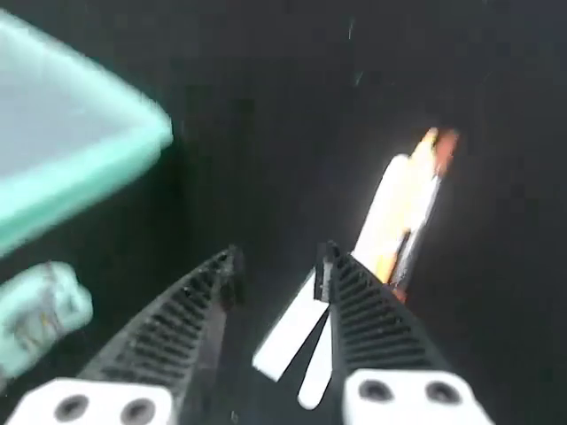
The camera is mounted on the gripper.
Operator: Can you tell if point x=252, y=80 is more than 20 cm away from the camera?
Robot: yes
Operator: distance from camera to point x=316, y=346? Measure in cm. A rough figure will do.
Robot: around 22 cm
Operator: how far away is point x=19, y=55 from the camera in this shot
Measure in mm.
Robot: around 220 mm
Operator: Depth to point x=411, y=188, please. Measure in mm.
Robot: around 230 mm
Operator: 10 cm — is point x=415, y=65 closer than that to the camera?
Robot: no
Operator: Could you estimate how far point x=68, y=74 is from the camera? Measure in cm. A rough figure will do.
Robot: around 22 cm
